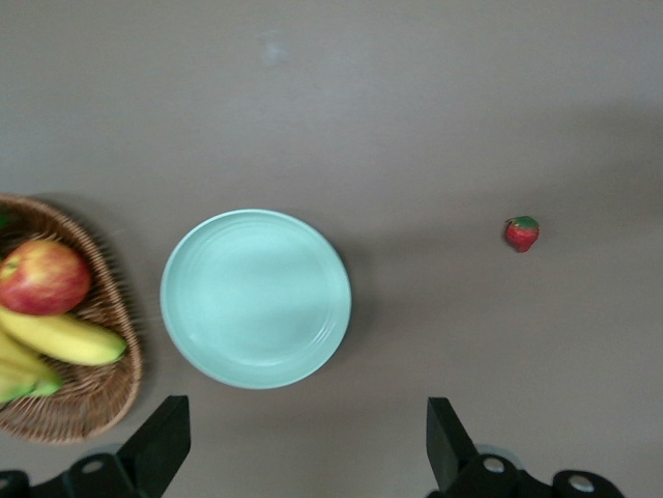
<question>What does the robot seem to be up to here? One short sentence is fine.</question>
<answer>It may be about to move pieces of fruit, perhaps onto the plate or into the basket.</answer>
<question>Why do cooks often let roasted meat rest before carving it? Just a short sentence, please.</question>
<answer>Resting helps the meat keep more of its juices when it is cut.</answer>
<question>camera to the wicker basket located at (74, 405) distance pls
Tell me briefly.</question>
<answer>Looks like 46.1 cm.</answer>
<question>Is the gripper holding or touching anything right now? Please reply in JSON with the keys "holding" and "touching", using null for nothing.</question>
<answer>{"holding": null, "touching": null}</answer>
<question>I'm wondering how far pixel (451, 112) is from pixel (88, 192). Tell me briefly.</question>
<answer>About 38.5 cm.</answer>
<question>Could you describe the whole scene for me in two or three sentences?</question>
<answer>A light turquoise plate sits empty on a plain grey surface, with a lone strawberry off to its right. On the left, partly out of view, a brown woven basket holds a red and yellow apple and some bananas. Two black gripper fingers reach in from the bottom edge.</answer>
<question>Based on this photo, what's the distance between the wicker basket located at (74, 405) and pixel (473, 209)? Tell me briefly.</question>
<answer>About 50.4 cm, straight-line.</answer>
